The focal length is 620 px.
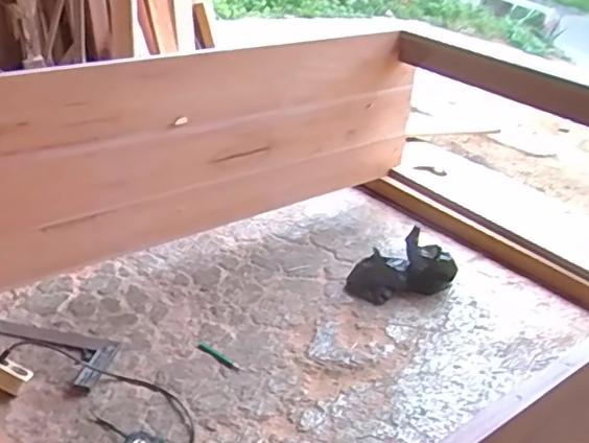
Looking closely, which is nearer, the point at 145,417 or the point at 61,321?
the point at 145,417

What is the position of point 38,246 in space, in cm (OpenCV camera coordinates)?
(-61.8, 5.9, 149.1)

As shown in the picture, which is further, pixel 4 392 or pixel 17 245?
pixel 17 245

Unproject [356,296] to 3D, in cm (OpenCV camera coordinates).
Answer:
(16.8, 20.2, 166.9)

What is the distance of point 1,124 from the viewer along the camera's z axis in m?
1.306

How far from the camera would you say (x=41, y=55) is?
229.7 centimetres

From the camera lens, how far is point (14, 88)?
129.0 cm

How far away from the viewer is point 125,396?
133.6cm

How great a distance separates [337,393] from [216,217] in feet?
2.184

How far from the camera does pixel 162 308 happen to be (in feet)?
5.208

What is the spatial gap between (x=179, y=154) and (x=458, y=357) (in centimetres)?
87.9

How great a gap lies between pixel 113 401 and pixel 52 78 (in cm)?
69.6

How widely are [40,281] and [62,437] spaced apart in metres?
0.513

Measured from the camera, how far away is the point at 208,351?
4.770ft

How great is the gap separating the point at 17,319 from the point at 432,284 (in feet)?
3.512

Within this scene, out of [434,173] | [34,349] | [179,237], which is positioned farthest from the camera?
[434,173]

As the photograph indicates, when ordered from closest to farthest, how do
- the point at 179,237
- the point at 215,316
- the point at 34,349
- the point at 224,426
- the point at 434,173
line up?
the point at 224,426 → the point at 34,349 → the point at 215,316 → the point at 179,237 → the point at 434,173

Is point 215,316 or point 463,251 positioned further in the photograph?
point 463,251

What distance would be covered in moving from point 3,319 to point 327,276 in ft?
2.762

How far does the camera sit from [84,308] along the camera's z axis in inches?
61.98

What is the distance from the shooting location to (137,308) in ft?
5.181

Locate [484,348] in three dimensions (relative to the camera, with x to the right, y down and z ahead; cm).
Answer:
(46.9, 31.4, 153.0)

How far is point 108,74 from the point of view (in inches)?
53.64
